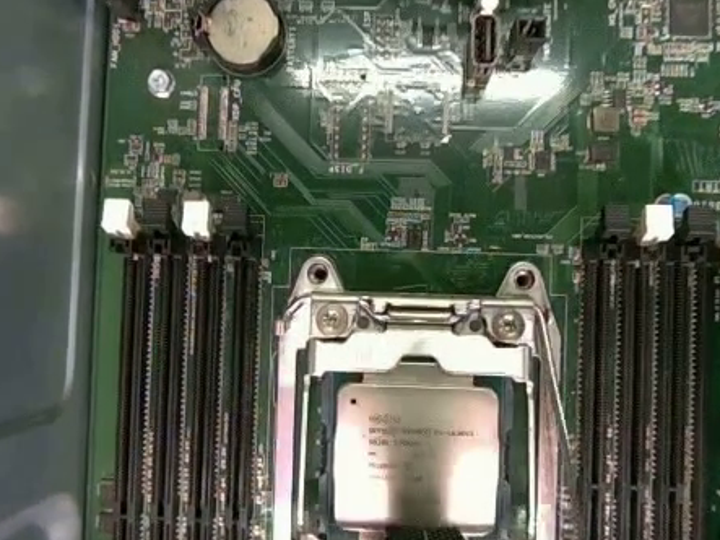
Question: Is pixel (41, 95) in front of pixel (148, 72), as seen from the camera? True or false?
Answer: True

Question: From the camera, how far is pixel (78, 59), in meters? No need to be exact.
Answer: 0.17 meters

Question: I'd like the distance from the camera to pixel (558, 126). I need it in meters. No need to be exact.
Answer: 0.18 meters

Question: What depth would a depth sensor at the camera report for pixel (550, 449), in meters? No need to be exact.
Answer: 0.17 meters

